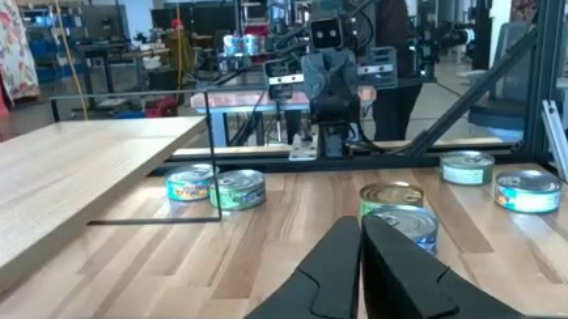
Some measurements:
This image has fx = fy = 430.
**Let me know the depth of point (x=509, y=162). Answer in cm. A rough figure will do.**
73 cm.

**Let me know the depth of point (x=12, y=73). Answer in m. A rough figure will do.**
4.41 m.

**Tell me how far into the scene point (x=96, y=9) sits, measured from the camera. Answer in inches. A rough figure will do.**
179 in.

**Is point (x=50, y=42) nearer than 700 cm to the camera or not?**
Yes.

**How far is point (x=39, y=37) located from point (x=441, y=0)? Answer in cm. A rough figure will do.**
413 cm.

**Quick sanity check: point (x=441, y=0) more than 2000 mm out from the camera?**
Yes.

